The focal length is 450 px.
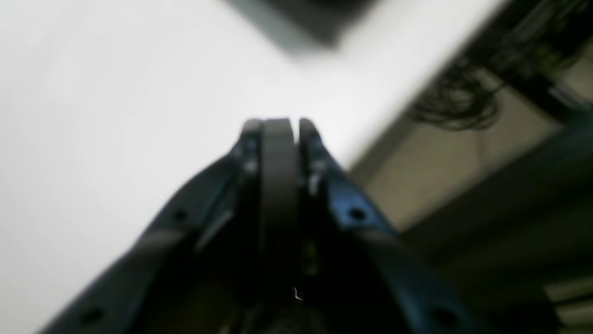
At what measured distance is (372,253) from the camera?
7.6cm

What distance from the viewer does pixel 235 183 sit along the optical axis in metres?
0.09

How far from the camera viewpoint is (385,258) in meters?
0.07

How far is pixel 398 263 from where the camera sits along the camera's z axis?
0.243ft
